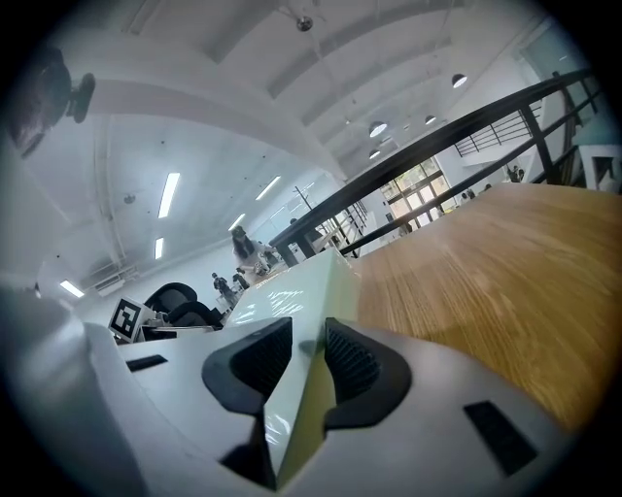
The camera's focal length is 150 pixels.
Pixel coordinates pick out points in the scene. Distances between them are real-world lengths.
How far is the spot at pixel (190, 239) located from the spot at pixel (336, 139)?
I'd say 281.8 in.
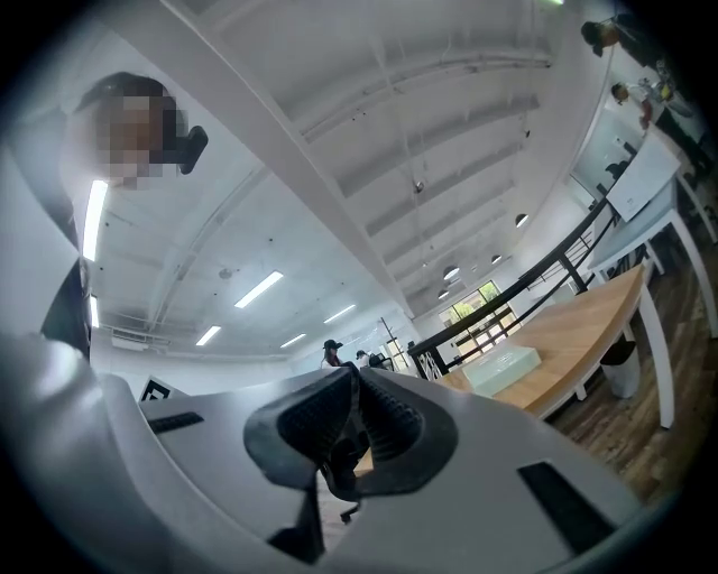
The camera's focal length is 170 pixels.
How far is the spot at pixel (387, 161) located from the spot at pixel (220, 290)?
I'd say 175.9 in.
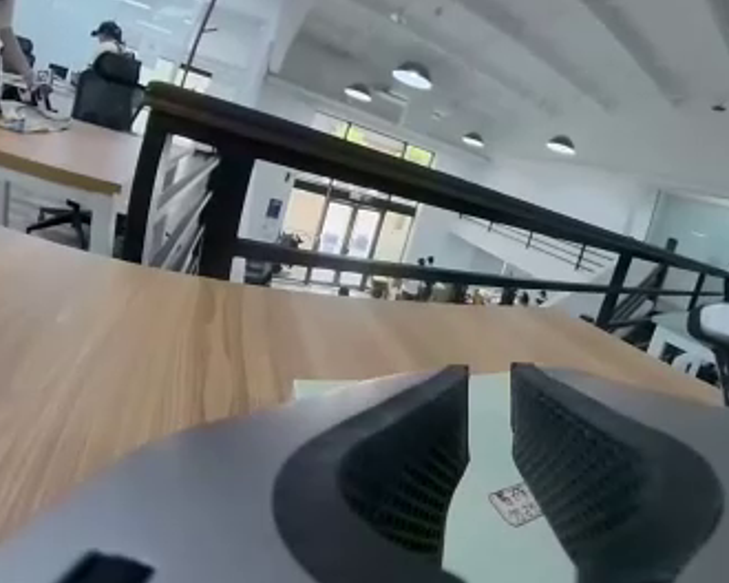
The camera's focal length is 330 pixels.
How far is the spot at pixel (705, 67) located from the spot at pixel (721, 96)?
I'd say 33.2 in.
